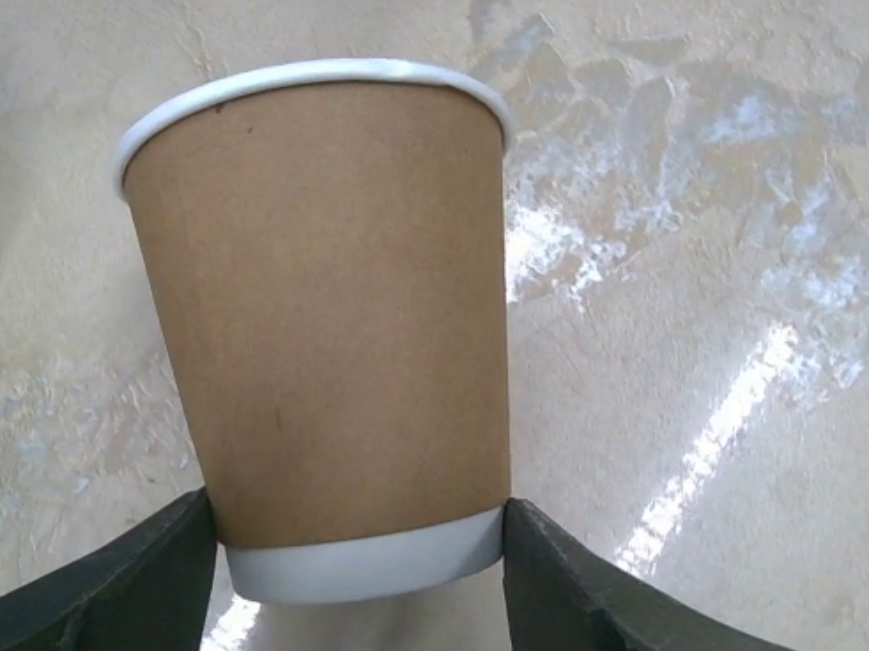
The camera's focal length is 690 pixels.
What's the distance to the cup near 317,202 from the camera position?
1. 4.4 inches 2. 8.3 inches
1. 4.4 inches
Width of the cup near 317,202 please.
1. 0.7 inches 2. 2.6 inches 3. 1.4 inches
2. 2.6 inches
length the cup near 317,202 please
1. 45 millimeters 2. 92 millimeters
2. 92 millimeters
